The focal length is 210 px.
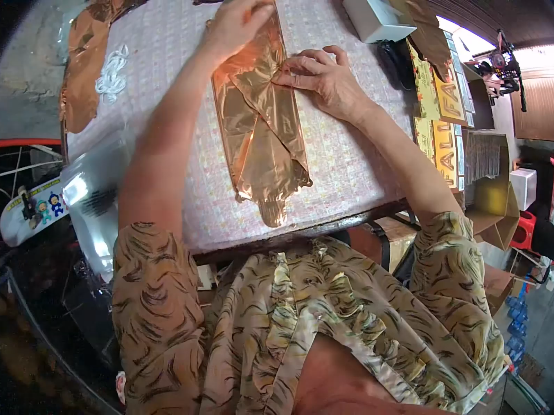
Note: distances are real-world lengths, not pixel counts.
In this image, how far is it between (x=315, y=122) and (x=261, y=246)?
0.222 metres

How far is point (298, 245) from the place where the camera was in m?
0.352

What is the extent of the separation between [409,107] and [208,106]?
0.369m

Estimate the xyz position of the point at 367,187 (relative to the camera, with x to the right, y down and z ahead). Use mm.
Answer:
(158, -35, 352)

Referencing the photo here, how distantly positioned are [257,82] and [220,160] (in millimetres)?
145

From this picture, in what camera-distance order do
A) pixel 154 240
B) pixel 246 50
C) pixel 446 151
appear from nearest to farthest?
pixel 154 240 < pixel 246 50 < pixel 446 151

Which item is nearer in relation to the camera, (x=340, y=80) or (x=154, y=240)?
(x=154, y=240)

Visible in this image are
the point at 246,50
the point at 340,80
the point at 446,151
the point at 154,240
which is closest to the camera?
the point at 154,240

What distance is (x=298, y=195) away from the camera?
1.146ft

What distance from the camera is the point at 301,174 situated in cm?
33.7

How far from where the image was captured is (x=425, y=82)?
28.3cm

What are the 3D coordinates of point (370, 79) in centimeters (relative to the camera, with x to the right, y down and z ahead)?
(16.7, -23.7, 31.3)

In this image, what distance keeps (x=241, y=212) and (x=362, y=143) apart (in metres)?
0.238

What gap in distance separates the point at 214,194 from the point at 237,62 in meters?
0.237

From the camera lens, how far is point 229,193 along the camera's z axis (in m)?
0.340

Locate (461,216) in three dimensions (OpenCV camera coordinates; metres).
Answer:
(0.276, 0.014, 0.233)

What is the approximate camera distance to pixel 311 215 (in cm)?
34.7

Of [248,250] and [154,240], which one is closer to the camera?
[154,240]

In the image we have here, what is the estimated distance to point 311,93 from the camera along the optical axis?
0.318m

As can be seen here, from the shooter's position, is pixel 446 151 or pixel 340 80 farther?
pixel 446 151

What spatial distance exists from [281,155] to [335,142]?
3.66 inches

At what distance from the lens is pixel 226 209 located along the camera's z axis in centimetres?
34.2

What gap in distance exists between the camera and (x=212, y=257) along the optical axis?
34.5 cm
